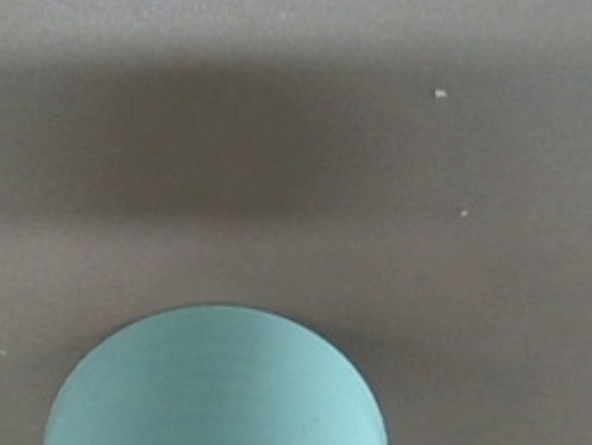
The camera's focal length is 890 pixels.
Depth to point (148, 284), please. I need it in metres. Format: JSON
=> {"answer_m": 0.176}
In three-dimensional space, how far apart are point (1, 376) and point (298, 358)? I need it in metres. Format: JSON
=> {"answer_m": 0.062}
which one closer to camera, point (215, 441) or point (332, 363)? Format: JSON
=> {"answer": "point (215, 441)"}
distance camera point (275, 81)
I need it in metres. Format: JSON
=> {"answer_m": 0.169}
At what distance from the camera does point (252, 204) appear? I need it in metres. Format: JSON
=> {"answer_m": 0.174}
